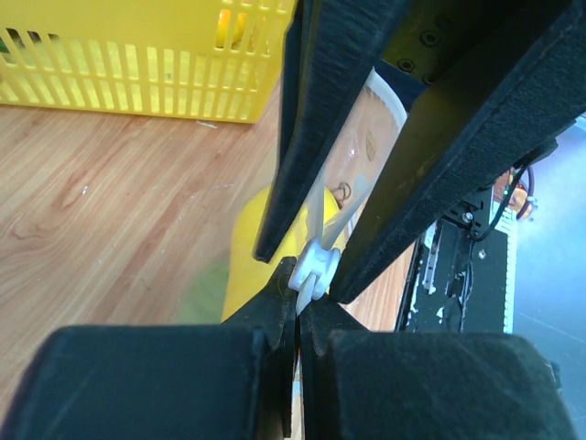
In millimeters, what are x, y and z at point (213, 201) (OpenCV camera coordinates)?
(-93, -24, 393)

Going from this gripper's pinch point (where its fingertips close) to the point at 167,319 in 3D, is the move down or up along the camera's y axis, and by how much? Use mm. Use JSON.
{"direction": "down", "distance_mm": 69}

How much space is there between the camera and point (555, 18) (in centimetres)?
5.9

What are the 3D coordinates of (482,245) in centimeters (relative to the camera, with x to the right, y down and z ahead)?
(24.0, 2.9, 46.3)

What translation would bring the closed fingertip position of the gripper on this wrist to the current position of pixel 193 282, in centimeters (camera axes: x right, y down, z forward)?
(-10.1, 3.9, 19.7)

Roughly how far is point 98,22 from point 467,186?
13.18 inches

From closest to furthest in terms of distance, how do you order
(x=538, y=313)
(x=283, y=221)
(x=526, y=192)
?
(x=283, y=221) < (x=538, y=313) < (x=526, y=192)

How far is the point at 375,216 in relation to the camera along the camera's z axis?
0.097 metres

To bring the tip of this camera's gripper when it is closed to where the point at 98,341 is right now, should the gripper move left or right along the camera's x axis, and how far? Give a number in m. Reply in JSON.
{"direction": "left", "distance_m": 0.018}

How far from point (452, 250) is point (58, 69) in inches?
18.53

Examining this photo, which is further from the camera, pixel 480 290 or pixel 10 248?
pixel 480 290

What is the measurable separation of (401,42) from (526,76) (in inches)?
2.26

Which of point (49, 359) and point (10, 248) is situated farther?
point (10, 248)

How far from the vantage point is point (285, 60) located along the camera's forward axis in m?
0.112

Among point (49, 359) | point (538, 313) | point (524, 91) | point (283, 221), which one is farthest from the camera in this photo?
point (538, 313)

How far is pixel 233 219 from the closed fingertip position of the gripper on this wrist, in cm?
25.1

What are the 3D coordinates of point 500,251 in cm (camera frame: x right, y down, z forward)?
(26.5, 3.7, 46.6)

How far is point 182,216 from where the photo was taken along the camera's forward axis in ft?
1.228

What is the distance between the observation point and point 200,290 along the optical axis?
1.134ft

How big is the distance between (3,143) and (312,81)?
0.421 metres

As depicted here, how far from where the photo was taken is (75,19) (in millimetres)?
288

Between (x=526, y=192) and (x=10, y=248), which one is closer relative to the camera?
(x=10, y=248)

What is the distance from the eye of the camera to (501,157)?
0.240ft

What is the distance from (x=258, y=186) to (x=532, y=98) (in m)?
0.363

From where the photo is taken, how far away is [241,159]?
0.428 meters

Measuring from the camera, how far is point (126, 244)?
0.346 meters

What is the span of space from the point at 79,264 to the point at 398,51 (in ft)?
1.079
